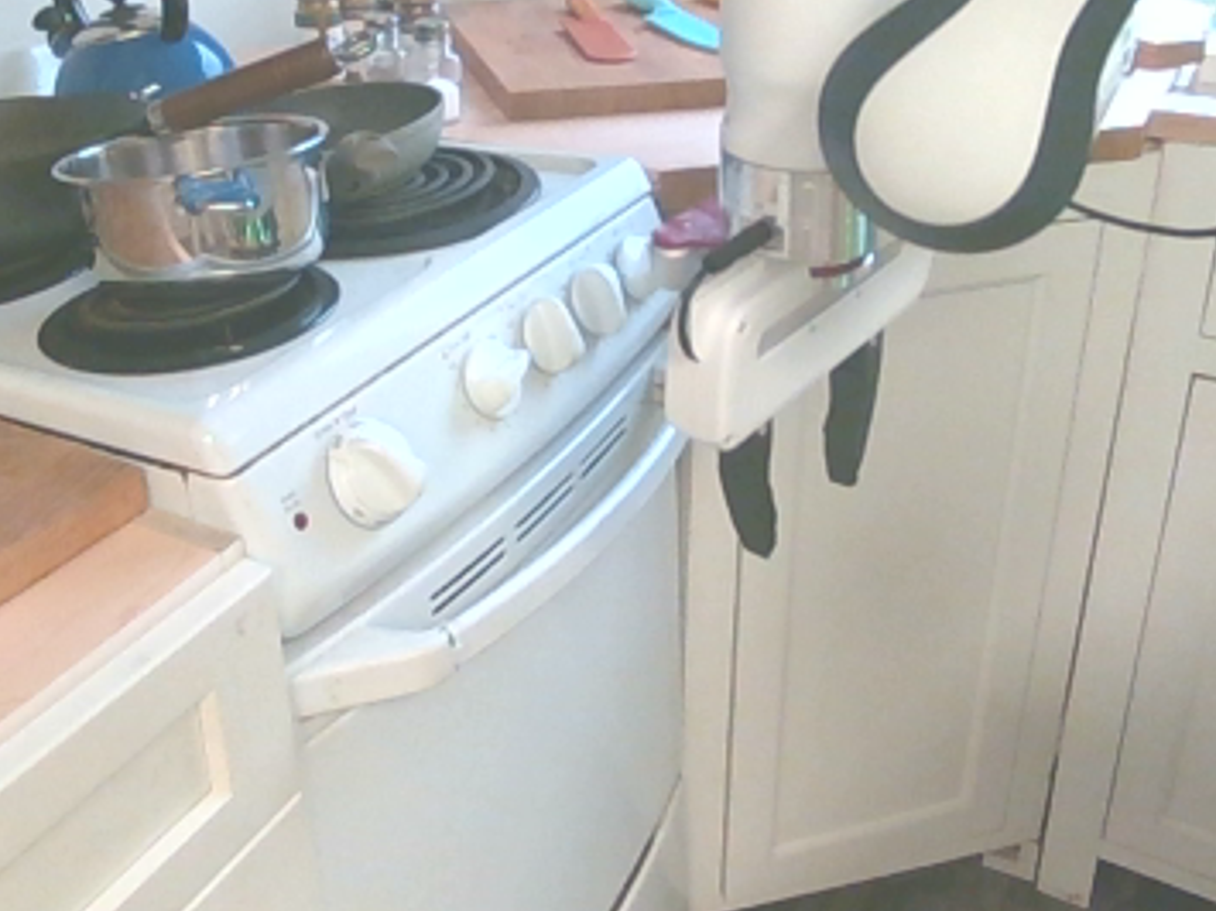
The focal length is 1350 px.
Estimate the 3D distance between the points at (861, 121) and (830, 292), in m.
0.190
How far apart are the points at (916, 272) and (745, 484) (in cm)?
15.6
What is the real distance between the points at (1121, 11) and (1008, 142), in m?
0.056
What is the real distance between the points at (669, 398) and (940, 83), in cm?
22.0
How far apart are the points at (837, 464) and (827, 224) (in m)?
0.203
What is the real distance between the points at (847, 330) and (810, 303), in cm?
4.4
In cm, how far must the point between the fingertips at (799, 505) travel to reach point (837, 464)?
4.0
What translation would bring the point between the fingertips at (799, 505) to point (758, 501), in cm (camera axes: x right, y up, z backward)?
-3.5, 1.1, 5.6
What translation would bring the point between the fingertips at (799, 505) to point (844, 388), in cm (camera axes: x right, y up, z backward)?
2.4, 6.6, 0.3
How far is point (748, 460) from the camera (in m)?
0.687
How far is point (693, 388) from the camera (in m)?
0.636
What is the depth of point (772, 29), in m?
0.595
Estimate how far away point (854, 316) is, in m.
0.703
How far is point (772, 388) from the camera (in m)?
0.659
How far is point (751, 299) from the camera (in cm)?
62.3
